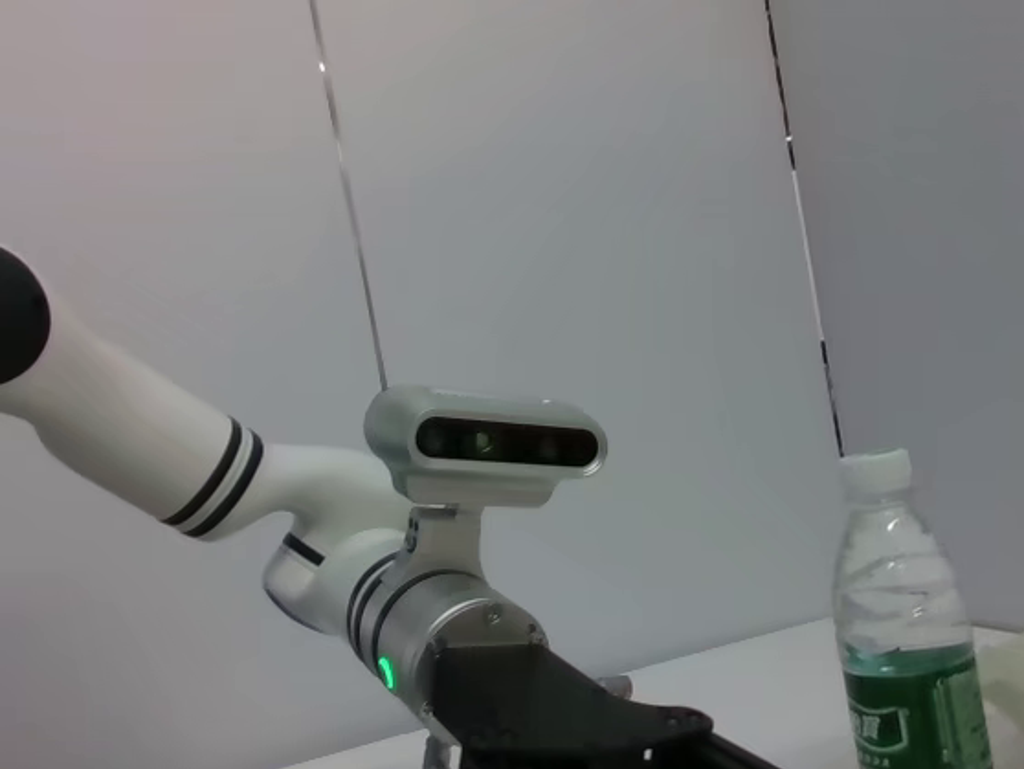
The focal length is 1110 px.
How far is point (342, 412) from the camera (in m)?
0.88
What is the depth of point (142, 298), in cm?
83.3
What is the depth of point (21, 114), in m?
0.81
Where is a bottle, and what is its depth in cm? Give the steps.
Pixel: (903, 628)
Edge pixels: (843, 664), (971, 643)
Size in the image = sqrt((971 - 843)^2 + (664 - 643)^2) = 130 px
Physical size ≈ 5.7 cm
Distance = focal length * physical size / size in the image = 1110 * 5.7 / 130 = 48.7 cm
